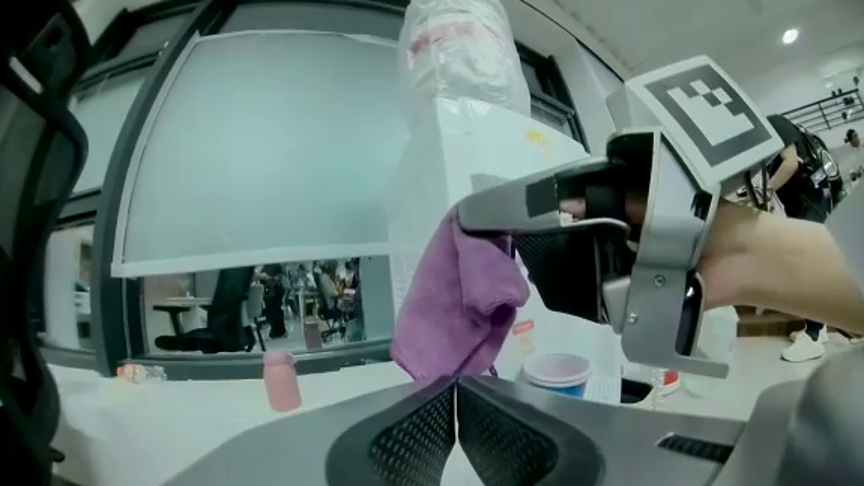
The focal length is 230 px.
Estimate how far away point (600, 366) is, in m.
0.311
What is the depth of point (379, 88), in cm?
89.1
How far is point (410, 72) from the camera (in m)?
0.329
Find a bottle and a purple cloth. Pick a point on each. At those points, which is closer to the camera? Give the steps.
Bottle: pixel (280, 378), depth: about 39.9 cm
Purple cloth: pixel (468, 291), depth: about 15.0 cm
Comparison: 15.0 < 39.9
Closer to the camera: purple cloth
